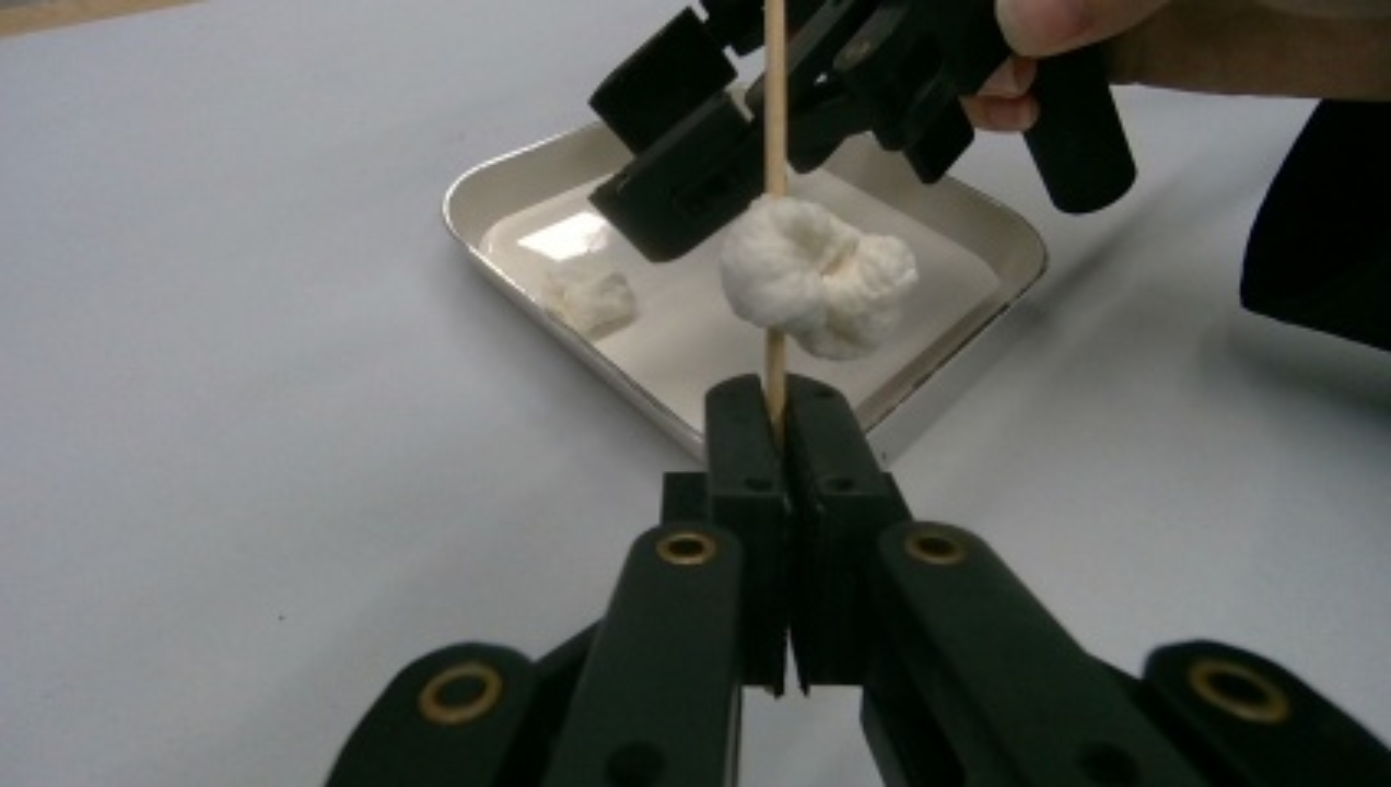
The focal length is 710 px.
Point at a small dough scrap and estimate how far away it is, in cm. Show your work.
Pixel: (585, 293)
Edges: (556, 263), (619, 325)
Size in the image = sqrt((619 - 556)^2 + (325 - 263)^2) = 88 px
Real size: about 2.6 cm
Depth = focal length * real size / size in the image = 710 * 2.6 / 88 = 21.0 cm
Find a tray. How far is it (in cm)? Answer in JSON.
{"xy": [684, 349], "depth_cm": 20.3}
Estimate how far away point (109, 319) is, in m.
0.195
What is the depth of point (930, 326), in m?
0.220
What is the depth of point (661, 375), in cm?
19.6
